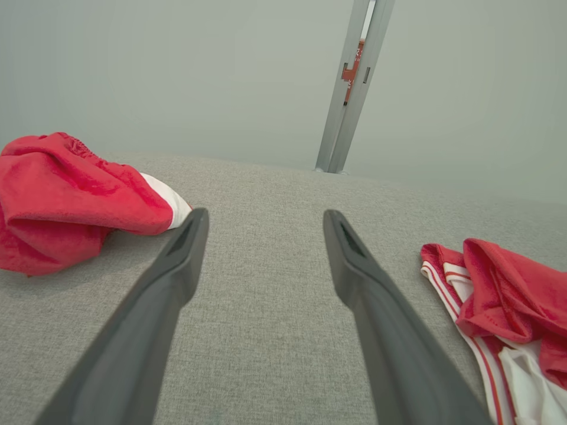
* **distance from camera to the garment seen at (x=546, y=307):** 9 in
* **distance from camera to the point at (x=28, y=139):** 9 in
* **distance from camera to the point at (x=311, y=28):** 24 in
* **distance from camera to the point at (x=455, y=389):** 2 in
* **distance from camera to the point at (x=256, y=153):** 30 in
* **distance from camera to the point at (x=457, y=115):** 29 in
